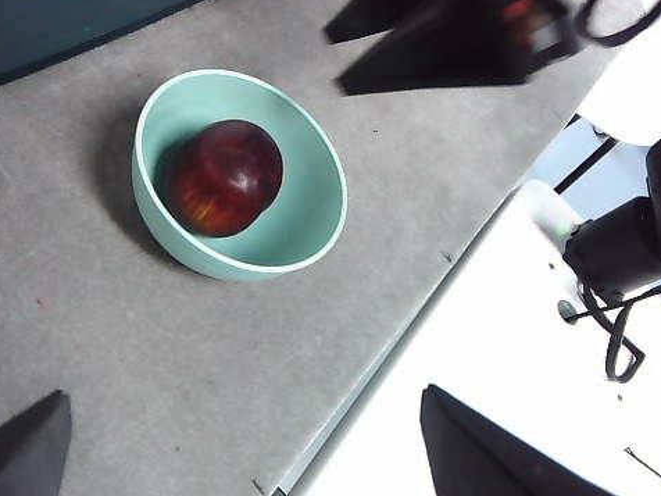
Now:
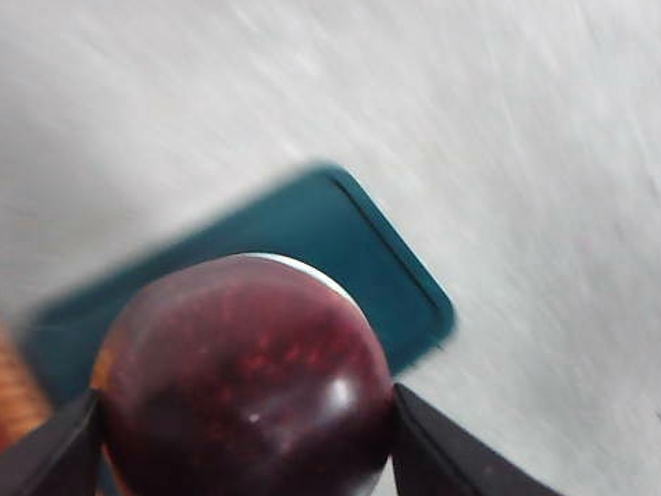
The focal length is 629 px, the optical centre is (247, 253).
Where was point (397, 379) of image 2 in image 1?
[174, 17]
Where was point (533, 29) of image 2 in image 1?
out of view
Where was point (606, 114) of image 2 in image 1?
out of view
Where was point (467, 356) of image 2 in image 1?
[239, 9]
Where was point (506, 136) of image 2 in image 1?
out of view
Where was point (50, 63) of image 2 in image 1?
out of view
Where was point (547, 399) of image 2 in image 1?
[312, 52]
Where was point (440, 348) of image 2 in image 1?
out of view
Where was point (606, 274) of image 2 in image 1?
out of view
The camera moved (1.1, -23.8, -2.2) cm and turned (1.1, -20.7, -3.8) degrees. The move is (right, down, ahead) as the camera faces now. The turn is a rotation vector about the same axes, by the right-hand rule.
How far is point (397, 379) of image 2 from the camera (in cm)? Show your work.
Match in image 1: (174, 17)
Lens distortion: small
Corrected for the turn = (174, 17) rotated by (-1.1, 20.7, 3.8) degrees = (420, 28)
Shift in y = 28 - 379 = -351 px
Pixels from centre = 28 - 253 = -225 px
Depth = (focal length · move down - pixels from centre · move ahead) / shift = (629 · (-23.8) - (-225) · (-2.2)) / (-351) = (-14970.2 - 495) / (-351) = -15465.2 / (-351) = 44.1 cm
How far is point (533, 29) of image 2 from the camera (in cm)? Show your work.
Match in image 1: out of view, so can't triangulate
Depth ≈ 59.9 cm
